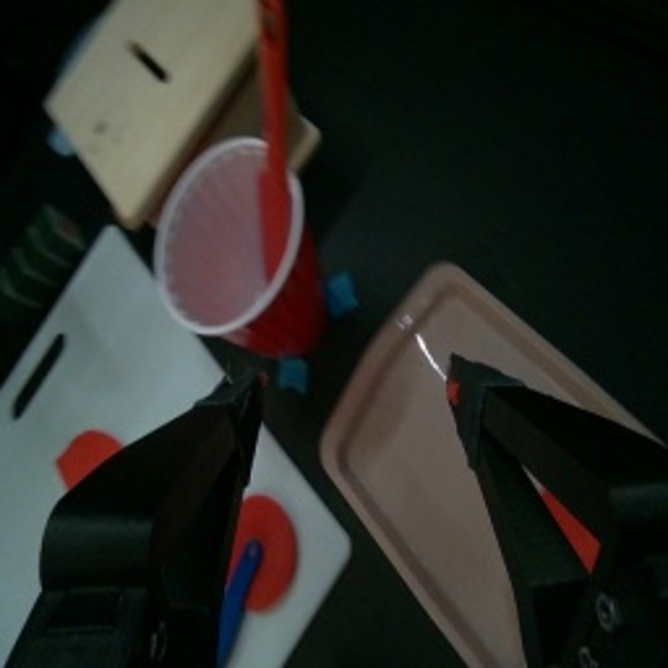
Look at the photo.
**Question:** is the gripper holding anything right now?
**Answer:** no, its fingers are open with nothing between them.

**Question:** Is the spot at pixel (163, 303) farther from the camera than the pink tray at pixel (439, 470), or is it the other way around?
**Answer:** The spot at pixel (163, 303)

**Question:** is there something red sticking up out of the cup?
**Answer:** yes, a long red utensil or handle is standing in it.

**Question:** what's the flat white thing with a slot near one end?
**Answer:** a white cutting board

